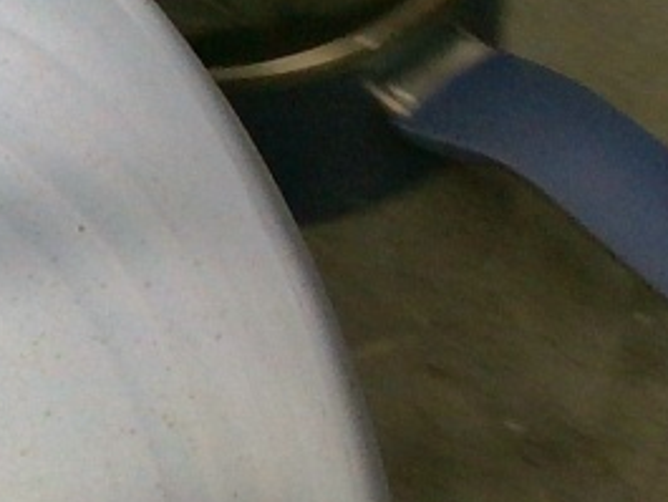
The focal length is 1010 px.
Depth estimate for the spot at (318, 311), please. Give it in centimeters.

~8.5cm

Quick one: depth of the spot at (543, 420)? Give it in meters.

~0.320m

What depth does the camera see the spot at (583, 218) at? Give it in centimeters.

~25.7cm

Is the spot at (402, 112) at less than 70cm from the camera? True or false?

true

